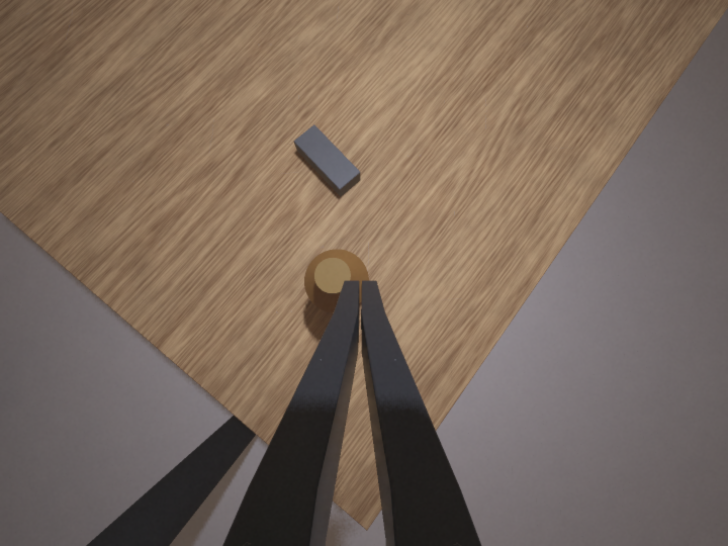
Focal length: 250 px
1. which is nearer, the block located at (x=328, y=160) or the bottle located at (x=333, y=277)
The bottle, I think.
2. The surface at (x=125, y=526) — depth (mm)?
Approximately 357 mm.
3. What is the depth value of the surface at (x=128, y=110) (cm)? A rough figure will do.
Its depth is about 37 cm.
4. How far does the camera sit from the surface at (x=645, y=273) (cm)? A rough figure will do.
Approximately 99 cm.
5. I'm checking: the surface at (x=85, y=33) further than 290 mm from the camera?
yep
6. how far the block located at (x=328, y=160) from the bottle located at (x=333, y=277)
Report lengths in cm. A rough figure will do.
It's about 21 cm.
